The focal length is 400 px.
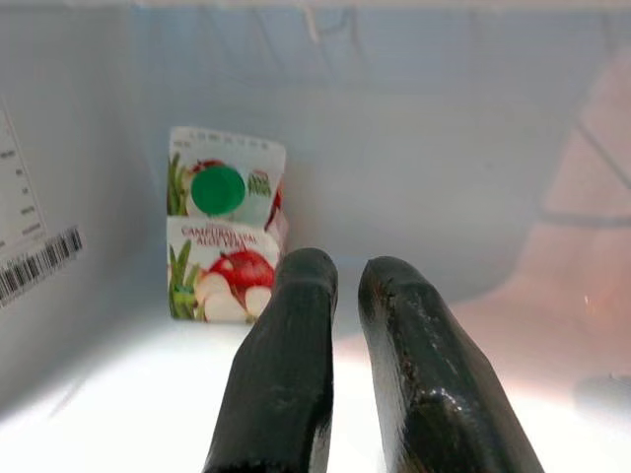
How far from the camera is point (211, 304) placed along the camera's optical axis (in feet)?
0.817

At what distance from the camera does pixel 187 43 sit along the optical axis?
0.830ft

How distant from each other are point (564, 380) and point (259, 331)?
208mm

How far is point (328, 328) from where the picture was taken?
0.067 metres

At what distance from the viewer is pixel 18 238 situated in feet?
0.721

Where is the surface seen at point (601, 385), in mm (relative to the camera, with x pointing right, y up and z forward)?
(147, -78, 203)

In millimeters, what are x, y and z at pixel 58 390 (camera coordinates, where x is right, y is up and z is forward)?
(-134, -83, 208)

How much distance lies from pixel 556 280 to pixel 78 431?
29.1cm

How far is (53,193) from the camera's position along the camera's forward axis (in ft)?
0.782

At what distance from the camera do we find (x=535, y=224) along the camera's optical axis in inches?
10.51

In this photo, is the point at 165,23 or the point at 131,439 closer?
the point at 131,439

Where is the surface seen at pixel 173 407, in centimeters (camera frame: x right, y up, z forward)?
(-7.1, -8.8, 20.0)

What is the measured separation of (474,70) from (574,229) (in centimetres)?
12.5

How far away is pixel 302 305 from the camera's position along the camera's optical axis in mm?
68

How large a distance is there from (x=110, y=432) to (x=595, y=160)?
1.003 feet

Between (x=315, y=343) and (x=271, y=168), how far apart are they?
0.177m

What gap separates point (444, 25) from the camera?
0.702 ft

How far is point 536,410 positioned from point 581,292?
0.100 meters

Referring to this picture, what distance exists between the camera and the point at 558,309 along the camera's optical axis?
24.9 cm

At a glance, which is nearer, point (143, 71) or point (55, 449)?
point (55, 449)
